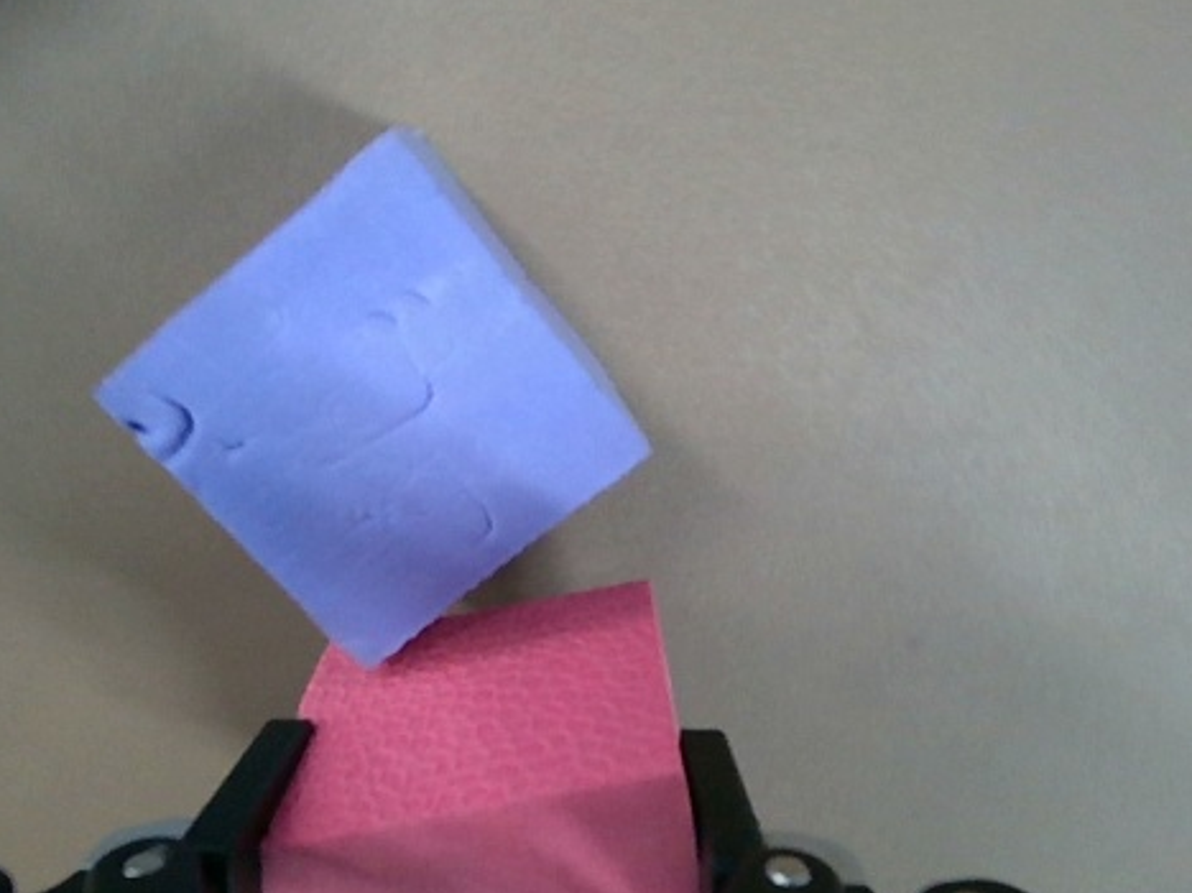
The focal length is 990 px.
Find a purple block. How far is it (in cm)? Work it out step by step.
Pixel: (376, 404)
Endpoints: (248, 255), (511, 557)
Size in pixels = √((511 - 248)² + (557 - 255)²) = 400 px
Physical size ≈ 5.9 cm
Distance = focal length · physical size / size in pixels = 990 · 5.9 / 400 = 14.6 cm
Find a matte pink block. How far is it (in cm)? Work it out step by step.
Pixel: (483, 845)
Endpoints: (284, 807), (687, 807)
Size in pixels = 687 - 284 = 403 px
Physical size ≈ 5.4 cm
Distance = focal length · physical size / size in pixels = 990 · 5.4 / 403 = 13.3 cm
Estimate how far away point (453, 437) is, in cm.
14.9
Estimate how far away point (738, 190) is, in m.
0.201
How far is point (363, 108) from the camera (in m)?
0.192
